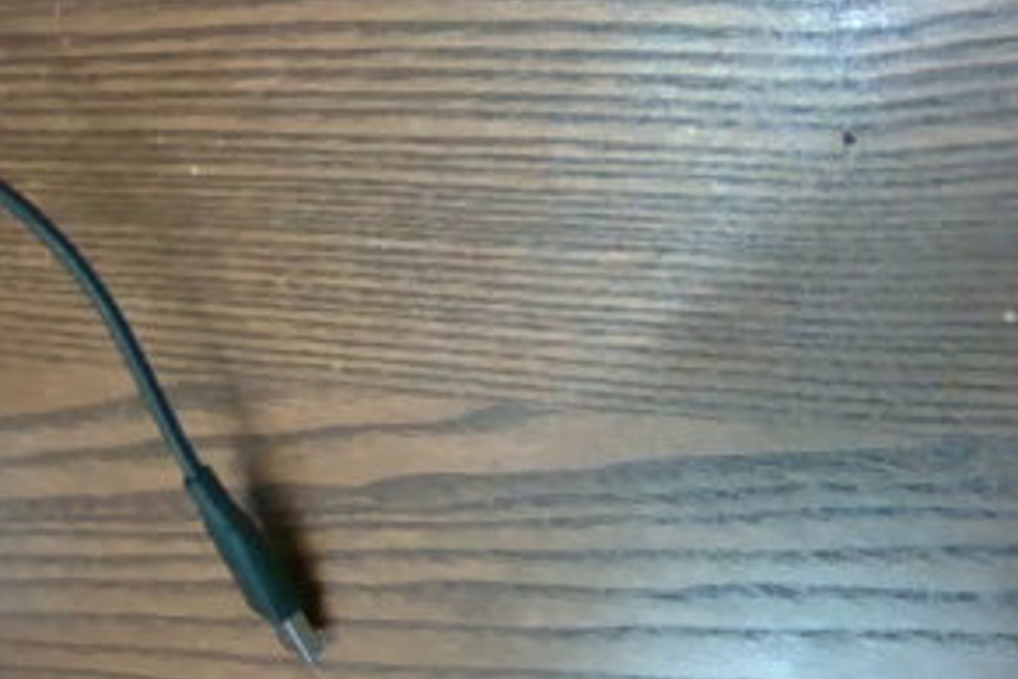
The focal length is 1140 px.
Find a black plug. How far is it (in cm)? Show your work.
Position in the image: (271, 589)
Edges: (189, 477), (319, 655)
Apparent size = √((319 − 189)² + (655 − 477)²) = 220 px
Real size ≈ 4.9 cm
Depth = focal length × real size ÷ apparent size = 1140 × 4.9 ÷ 220 = 25.4 cm
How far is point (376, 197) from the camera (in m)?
0.222
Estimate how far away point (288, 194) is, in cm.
22.9
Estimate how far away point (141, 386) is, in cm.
25.2
